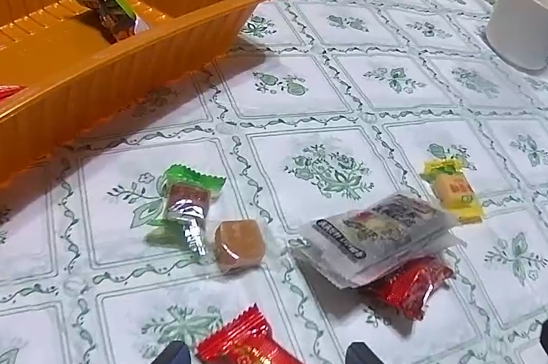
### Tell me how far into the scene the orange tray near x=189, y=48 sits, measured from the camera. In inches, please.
11.0 inches

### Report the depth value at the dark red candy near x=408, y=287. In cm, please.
22.6 centimetres

